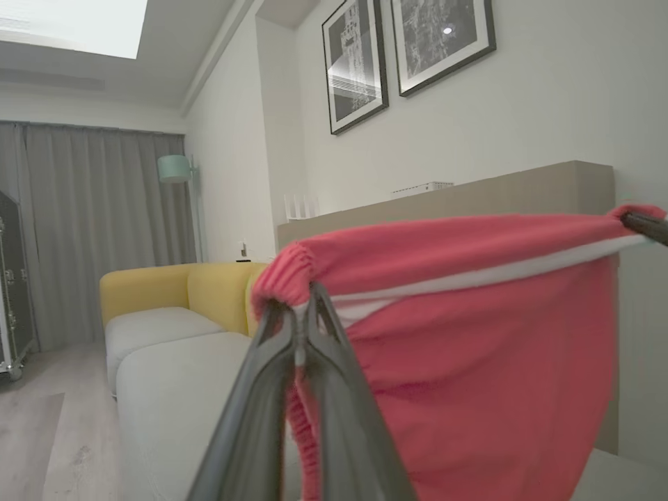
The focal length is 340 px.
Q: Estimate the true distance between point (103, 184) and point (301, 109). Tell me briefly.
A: Around 2.20 m.
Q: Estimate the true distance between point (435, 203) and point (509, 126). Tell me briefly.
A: Around 0.38 m.
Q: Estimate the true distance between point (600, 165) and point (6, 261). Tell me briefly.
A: Around 2.97 m.
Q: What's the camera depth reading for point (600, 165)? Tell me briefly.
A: The depth is 0.93 m.
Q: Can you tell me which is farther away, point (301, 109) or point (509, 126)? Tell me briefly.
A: Point (301, 109), I'd say.
